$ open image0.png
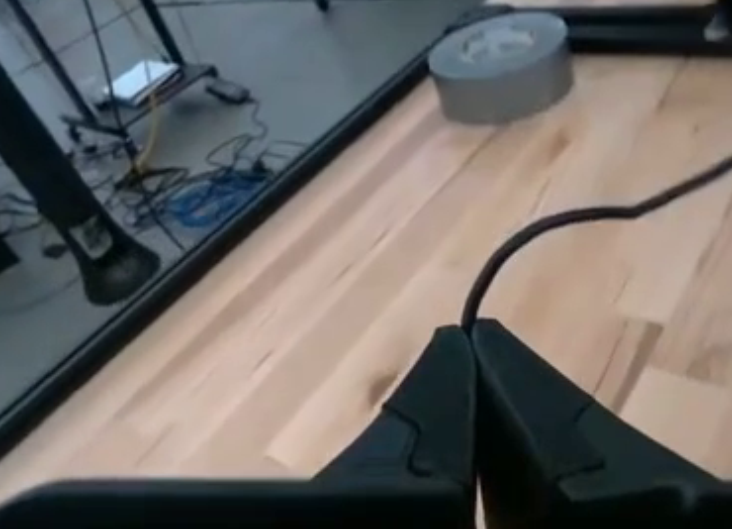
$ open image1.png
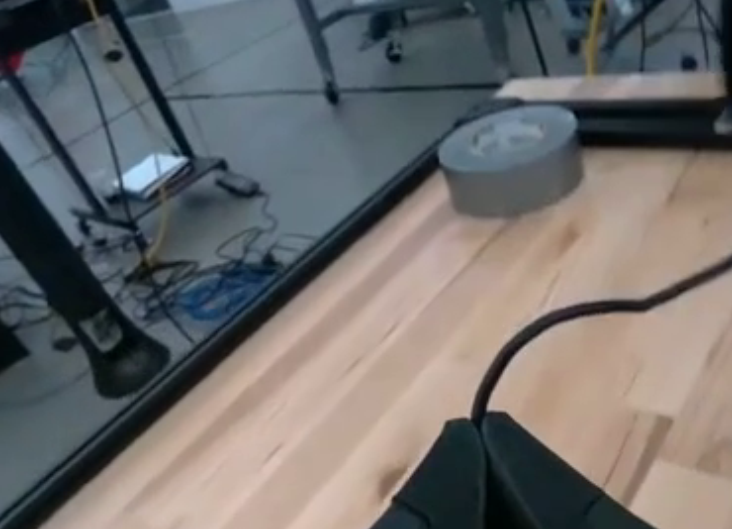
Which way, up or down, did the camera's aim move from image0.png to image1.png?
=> Up.
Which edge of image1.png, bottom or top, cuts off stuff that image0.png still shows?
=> Bottom.
